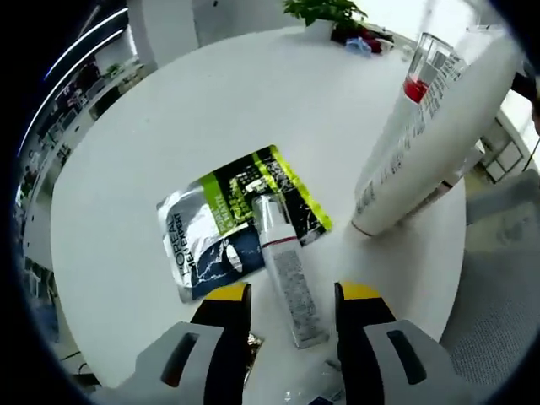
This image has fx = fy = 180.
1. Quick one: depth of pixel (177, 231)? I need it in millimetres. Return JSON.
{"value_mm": 157}
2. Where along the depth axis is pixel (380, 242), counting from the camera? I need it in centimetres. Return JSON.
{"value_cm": 15.7}
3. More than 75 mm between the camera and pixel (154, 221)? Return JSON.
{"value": true}
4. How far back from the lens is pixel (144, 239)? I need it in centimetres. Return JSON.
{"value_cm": 15.3}
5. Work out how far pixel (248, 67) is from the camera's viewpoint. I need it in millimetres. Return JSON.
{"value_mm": 345}
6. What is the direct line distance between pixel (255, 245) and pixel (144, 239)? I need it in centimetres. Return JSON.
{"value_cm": 13.4}
